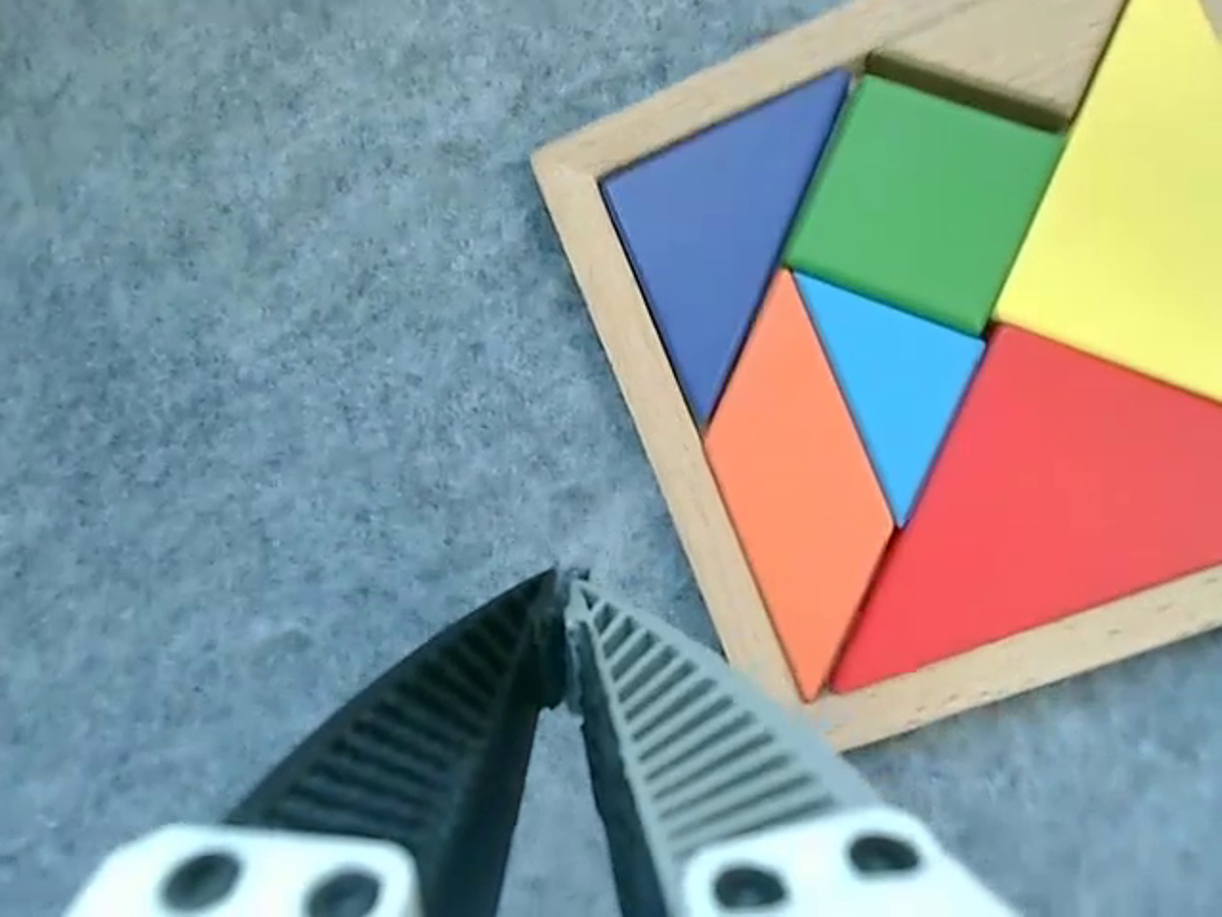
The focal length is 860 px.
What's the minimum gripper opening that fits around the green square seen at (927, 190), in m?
~0.034 meters
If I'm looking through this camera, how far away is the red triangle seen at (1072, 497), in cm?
~13.9 centimeters
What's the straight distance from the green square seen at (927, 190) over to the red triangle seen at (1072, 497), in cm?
~5.5 centimeters
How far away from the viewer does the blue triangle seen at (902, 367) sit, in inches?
~5.7 inches
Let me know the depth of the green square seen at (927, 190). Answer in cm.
~14.3 centimeters
